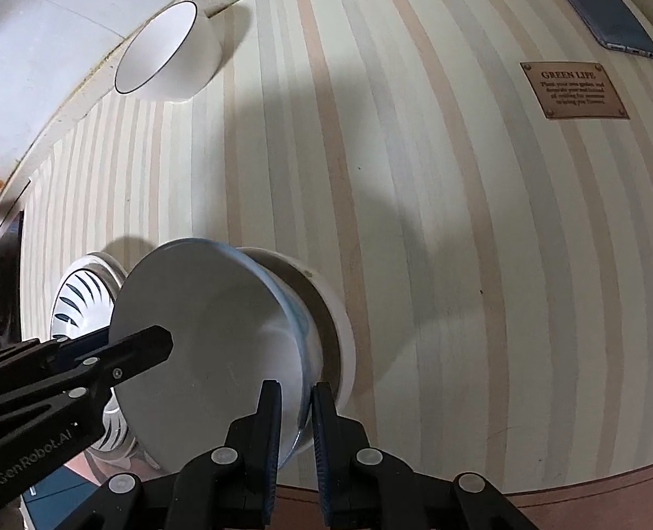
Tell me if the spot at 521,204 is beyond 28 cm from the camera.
no
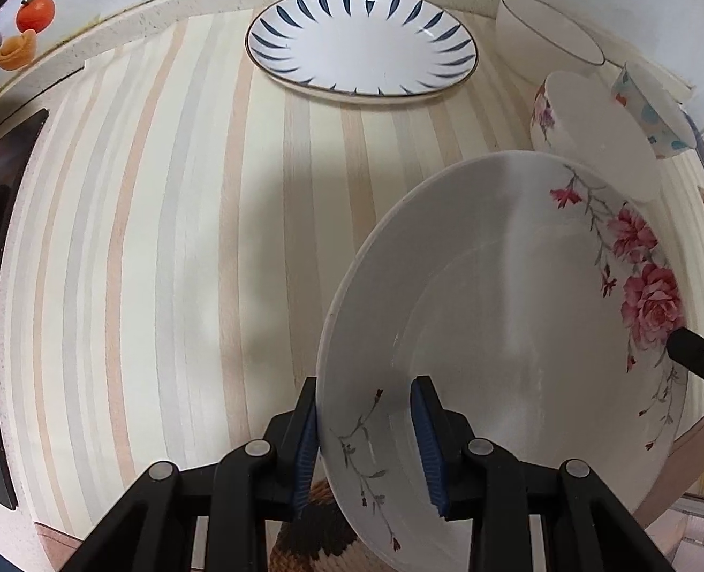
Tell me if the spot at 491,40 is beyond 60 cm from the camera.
no
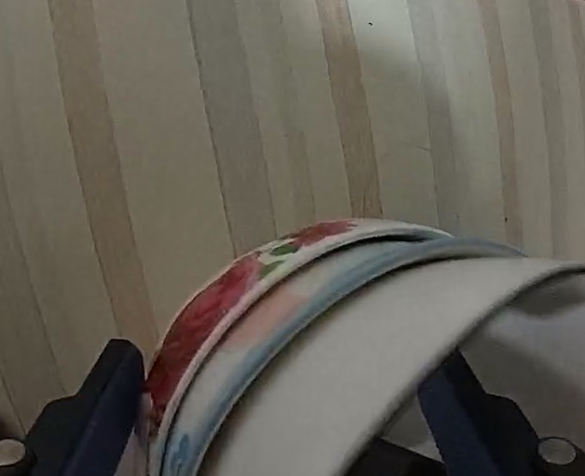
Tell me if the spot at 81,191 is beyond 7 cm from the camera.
yes
